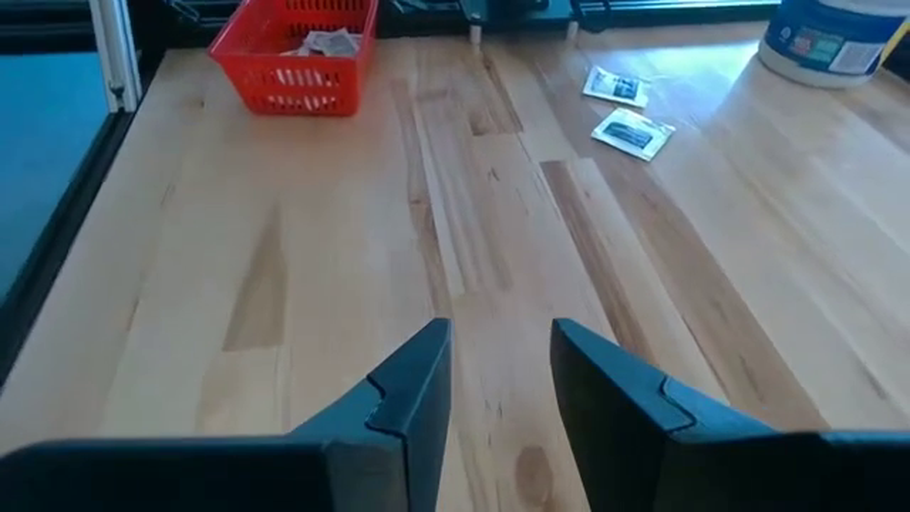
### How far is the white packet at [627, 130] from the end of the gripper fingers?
around 33.2 cm

